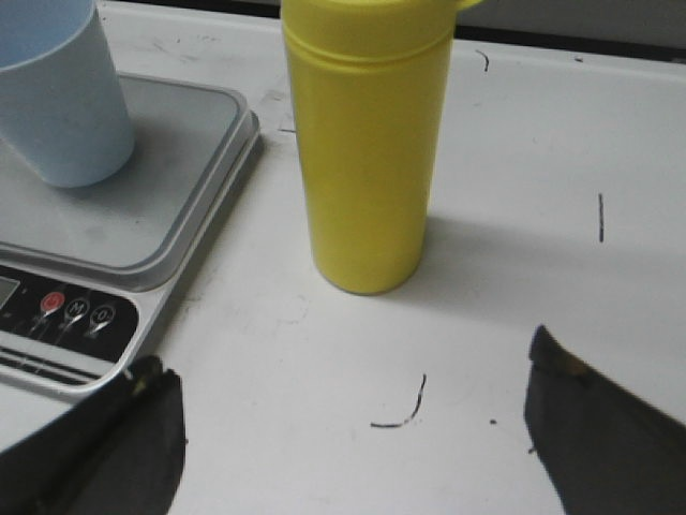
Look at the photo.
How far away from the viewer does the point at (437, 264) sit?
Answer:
Looks like 11.8 inches.
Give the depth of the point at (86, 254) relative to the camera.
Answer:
Looks like 10.6 inches.
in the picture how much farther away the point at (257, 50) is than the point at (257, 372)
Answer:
My estimate is 6.7 inches.
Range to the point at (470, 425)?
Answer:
Looks like 9.6 inches.
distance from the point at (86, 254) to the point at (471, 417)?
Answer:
I'd say 8.0 inches.
